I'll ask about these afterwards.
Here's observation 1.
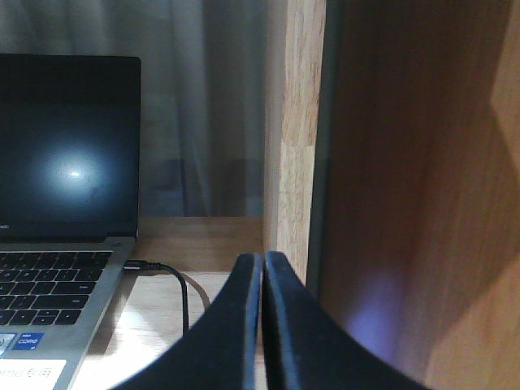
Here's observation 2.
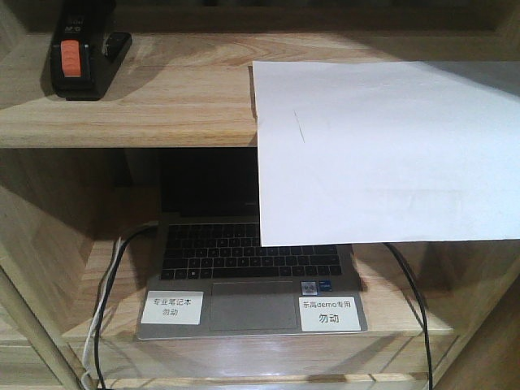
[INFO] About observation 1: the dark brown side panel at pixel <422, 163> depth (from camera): 35.8cm
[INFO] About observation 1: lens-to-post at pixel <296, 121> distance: 21.4cm
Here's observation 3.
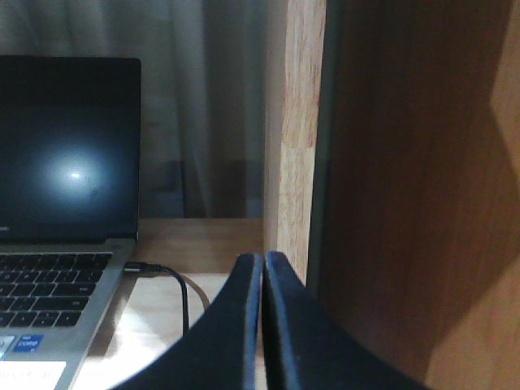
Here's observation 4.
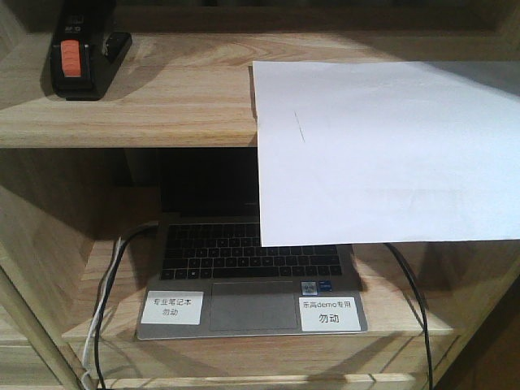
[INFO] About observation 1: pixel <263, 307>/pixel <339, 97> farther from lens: Pixel <339, 97>
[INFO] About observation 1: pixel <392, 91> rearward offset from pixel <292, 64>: 20.9cm
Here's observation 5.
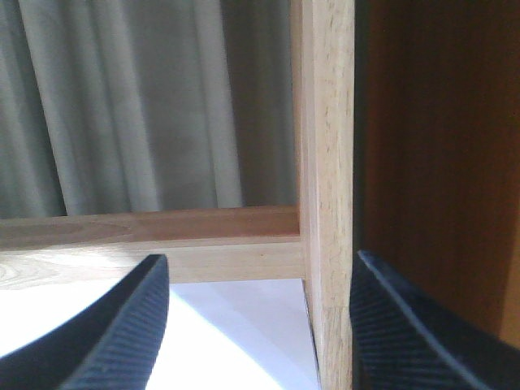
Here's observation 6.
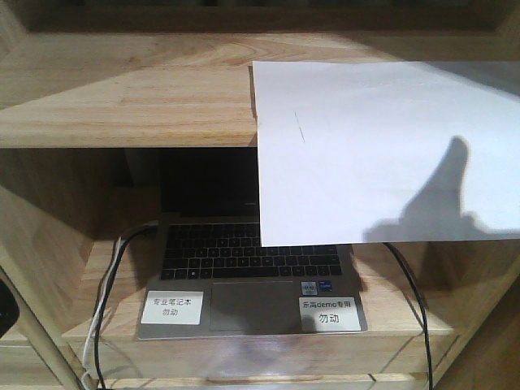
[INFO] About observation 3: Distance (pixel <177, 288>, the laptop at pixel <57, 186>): 19.3cm
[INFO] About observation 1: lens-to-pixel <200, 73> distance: 59.4cm
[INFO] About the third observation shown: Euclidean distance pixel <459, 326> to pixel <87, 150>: 41.8cm
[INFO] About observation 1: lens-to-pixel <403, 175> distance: 39.4cm
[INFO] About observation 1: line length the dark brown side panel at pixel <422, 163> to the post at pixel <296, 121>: 19.1cm
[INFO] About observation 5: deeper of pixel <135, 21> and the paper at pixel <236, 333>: Pixel <135, 21>
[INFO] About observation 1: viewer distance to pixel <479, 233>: 28.8cm
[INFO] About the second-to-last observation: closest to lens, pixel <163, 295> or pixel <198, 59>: Pixel <163, 295>
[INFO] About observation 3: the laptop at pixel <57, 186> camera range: 46.8cm
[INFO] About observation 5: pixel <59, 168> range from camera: 62.8cm
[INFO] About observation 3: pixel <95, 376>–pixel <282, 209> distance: 20.1cm
